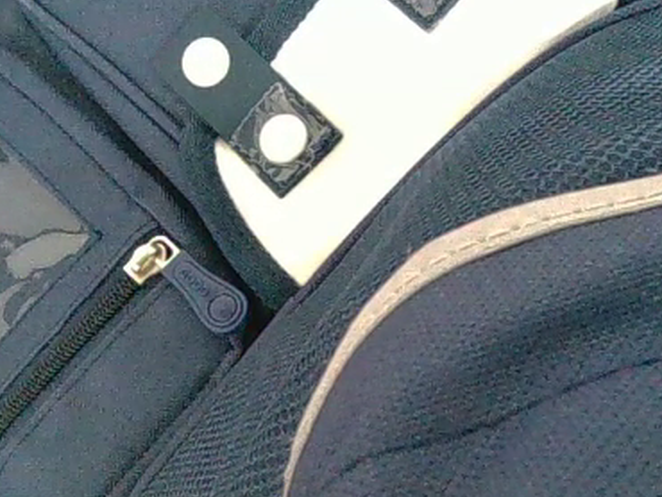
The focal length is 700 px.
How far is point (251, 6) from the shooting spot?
23.2 centimetres

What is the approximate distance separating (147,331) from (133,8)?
0.11 m

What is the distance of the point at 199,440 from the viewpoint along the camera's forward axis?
181mm

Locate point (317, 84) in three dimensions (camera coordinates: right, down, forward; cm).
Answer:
(-0.4, -5.1, 22.7)

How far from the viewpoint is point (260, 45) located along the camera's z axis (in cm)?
23.0

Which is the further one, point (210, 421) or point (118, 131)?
point (118, 131)

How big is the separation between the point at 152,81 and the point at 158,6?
0.03m

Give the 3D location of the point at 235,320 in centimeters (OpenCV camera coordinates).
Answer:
(-2.9, 2.2, 20.8)

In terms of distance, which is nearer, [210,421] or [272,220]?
[210,421]

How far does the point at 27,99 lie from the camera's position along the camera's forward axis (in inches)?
9.43

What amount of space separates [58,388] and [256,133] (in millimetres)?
102

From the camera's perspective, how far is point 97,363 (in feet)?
0.69

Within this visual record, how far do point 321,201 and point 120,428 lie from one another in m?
0.09

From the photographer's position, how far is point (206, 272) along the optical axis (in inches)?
8.51

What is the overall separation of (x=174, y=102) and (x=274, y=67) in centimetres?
3.5

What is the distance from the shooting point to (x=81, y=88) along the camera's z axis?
244 millimetres

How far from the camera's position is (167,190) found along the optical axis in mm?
236

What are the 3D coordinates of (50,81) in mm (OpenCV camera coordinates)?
(-98, -58, 245)

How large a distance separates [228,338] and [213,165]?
0.189ft

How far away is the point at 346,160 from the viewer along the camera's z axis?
21.9 cm
